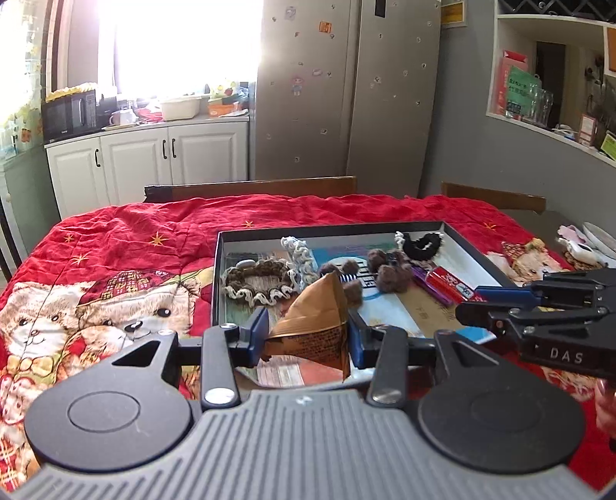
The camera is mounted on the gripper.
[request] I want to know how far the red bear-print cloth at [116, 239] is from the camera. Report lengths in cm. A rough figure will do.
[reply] 34 cm
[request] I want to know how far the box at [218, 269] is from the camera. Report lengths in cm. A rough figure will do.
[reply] 28 cm
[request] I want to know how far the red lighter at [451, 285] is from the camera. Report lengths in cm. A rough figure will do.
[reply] 20 cm
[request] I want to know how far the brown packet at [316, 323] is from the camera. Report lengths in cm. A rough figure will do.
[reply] 13 cm
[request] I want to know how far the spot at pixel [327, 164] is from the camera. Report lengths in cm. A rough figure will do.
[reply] 133 cm
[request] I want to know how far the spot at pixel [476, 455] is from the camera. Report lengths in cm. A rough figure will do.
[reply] 3 cm
